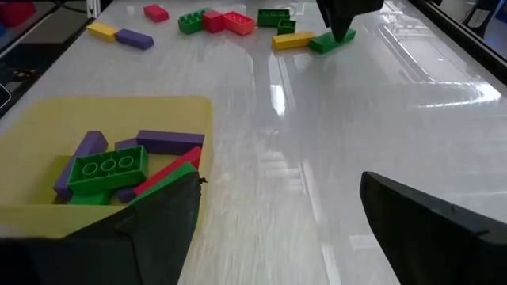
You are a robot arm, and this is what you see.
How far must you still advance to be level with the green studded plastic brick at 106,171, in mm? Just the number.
122
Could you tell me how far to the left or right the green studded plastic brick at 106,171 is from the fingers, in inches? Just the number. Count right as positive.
-5.8
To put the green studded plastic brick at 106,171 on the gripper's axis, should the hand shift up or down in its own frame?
down
